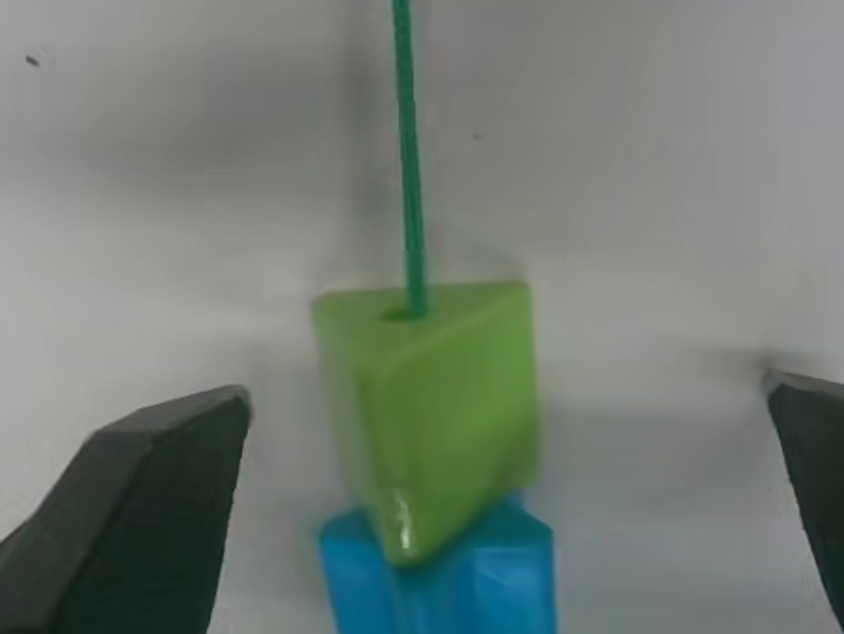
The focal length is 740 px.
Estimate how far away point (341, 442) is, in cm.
10.0
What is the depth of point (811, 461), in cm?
8.9
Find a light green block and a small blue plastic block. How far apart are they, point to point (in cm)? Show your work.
Light green block: at (433, 399), depth ~ 8.8 cm
Small blue plastic block: at (453, 633), depth ~ 9.7 cm
Gap in the image plane ~ 3.2 cm
Depth gap = 9.7 - 8.8 = 0.9 cm
Straight-line distance = sqrt(gap in the image plane**2 + depth gap**2) = sqrt(3.2**2 + 0.9**2) = 3.3 cm
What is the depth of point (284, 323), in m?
0.109
